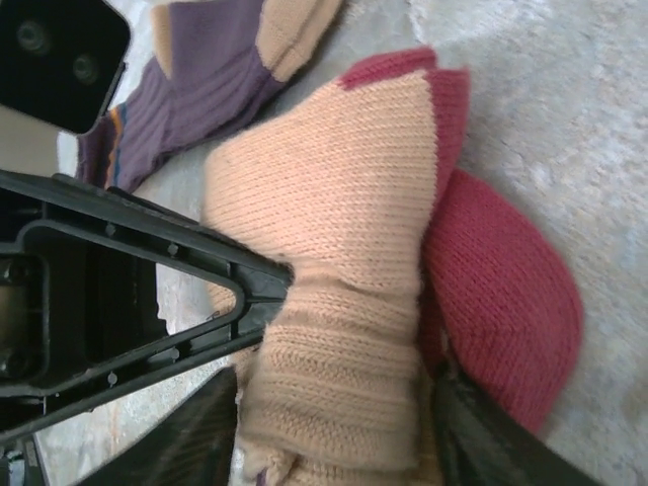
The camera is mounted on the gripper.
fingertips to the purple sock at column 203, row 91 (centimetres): 18.6
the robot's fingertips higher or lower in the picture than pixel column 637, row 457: higher
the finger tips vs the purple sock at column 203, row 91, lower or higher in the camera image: lower
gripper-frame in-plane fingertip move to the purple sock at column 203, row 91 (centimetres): 7.3 left; 5.3 up
